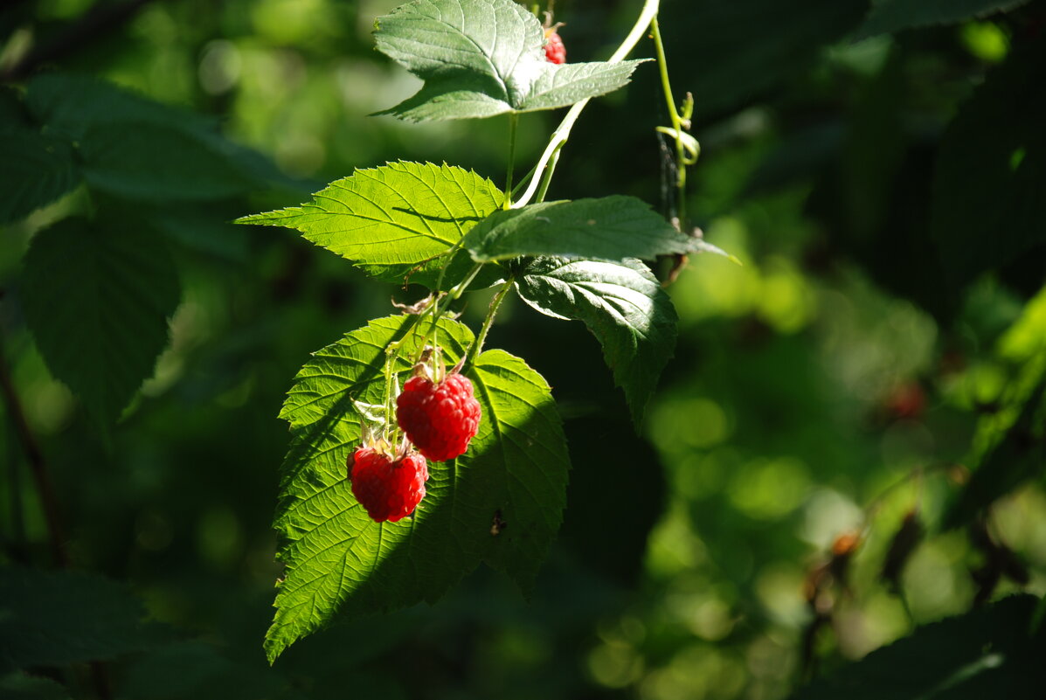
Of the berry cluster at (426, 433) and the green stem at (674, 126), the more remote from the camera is the green stem.
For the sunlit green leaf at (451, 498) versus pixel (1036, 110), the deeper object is pixel (1036, 110).
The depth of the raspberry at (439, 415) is 21.7 centimeters.
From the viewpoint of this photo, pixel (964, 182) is 31.2 centimeters away.
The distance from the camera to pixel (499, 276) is 23.8 centimeters.
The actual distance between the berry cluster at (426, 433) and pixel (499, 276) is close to 3.7 centimeters.
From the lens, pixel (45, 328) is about 29.2 centimeters away.
